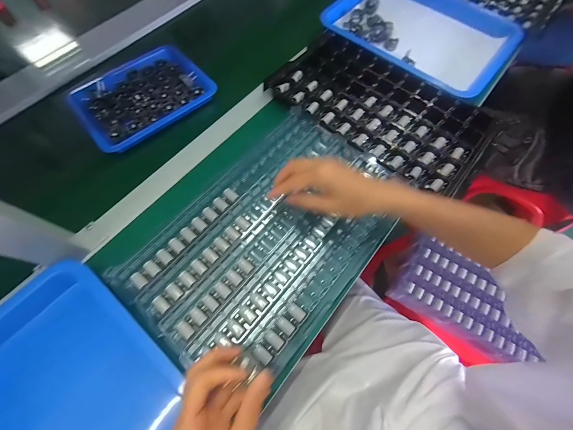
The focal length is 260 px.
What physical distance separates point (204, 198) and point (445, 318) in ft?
1.658

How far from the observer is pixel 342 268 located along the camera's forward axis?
1.108 ft

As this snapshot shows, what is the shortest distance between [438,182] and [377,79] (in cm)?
21.6

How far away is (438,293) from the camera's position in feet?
1.728

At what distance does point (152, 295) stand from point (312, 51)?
0.481m

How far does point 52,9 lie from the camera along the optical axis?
0.659 metres

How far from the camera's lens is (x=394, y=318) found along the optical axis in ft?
1.703

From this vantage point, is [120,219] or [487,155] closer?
[120,219]

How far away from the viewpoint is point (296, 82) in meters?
0.458

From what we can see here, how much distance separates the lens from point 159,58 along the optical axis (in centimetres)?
49.8

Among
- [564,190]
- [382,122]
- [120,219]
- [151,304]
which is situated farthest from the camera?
[564,190]

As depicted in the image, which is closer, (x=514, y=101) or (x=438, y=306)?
(x=438, y=306)

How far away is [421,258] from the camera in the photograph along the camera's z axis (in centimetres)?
54.9

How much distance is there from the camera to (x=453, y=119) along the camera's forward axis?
41.9 centimetres

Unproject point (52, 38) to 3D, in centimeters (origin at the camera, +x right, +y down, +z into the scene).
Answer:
(-65.3, -49.2, 72.5)

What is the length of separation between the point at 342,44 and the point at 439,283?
0.509m

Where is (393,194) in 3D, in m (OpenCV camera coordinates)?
(0.118, -0.023, 0.286)

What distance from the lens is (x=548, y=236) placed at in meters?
0.282

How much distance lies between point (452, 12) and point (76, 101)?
2.494 feet

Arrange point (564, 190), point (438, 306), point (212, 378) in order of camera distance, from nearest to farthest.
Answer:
1. point (212, 378)
2. point (438, 306)
3. point (564, 190)

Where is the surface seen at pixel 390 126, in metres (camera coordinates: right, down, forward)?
(0.170, -0.143, 0.421)

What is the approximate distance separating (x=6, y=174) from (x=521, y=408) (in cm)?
87.9

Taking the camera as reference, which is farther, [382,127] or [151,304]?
[382,127]
